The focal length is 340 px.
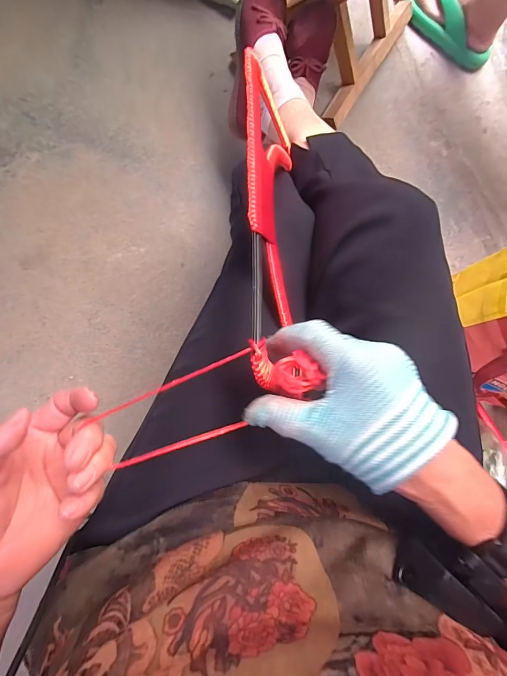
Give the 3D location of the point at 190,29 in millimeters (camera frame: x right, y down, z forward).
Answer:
(-133, -652, 711)

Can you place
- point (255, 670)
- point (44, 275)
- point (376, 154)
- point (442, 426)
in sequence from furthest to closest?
1. point (376, 154)
2. point (44, 275)
3. point (442, 426)
4. point (255, 670)

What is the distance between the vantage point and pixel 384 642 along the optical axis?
17.4 cm

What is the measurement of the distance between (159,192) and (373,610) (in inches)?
28.02

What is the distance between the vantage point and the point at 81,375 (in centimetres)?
66.4

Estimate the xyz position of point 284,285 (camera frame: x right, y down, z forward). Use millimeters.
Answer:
(29, -50, 320)

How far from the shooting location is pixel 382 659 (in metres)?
0.165

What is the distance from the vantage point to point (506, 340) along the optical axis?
0.454m

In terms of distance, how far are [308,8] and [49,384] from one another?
0.789 metres

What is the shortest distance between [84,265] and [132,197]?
165 mm

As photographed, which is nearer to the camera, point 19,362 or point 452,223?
point 19,362

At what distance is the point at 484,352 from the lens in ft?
1.620

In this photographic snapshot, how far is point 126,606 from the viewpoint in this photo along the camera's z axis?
20.5 cm

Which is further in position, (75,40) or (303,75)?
(75,40)

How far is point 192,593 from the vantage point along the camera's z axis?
190 mm

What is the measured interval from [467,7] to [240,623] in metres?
1.113

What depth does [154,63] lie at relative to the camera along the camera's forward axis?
70.4 centimetres

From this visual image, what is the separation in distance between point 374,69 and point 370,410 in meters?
0.816

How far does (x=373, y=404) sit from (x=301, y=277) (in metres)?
0.160

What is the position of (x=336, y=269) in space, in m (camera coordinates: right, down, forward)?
(0.074, -0.062, 0.306)

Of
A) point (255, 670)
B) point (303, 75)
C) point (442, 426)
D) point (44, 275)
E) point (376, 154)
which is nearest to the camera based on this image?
point (255, 670)

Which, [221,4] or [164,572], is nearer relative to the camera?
[164,572]

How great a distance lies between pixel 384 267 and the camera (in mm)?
284
